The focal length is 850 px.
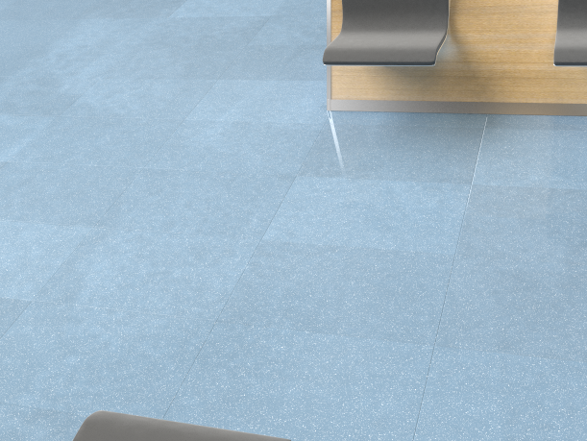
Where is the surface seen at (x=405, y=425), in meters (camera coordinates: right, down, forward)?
(0.32, 0.58, 2.42)

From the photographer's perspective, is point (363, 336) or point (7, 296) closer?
point (363, 336)

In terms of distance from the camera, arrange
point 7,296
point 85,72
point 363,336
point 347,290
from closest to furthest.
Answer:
1. point 363,336
2. point 347,290
3. point 7,296
4. point 85,72

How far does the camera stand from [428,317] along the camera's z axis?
9.20 ft

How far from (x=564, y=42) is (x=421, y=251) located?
3.76ft

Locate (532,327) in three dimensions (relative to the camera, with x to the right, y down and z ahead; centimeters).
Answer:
(75, 33, 271)

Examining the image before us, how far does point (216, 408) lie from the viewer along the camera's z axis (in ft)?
8.39

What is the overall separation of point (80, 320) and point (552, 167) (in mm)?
1962

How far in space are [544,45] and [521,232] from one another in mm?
1106

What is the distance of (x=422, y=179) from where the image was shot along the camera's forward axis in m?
3.54

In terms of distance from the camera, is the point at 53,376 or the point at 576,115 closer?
the point at 53,376

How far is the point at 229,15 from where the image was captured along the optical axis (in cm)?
555

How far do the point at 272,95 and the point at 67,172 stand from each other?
1136mm

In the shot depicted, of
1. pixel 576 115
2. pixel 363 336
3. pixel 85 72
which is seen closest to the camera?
pixel 363 336

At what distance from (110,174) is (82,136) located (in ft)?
1.59

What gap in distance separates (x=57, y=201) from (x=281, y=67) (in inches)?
62.3

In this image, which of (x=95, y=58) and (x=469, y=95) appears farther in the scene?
(x=95, y=58)

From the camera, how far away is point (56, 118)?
449cm

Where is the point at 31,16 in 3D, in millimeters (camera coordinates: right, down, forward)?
(-1888, -1466, 6053)

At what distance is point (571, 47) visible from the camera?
3474 millimetres

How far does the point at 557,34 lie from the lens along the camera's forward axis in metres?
3.67

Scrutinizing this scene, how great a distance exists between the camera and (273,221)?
340cm

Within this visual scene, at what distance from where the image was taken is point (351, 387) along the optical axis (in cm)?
257
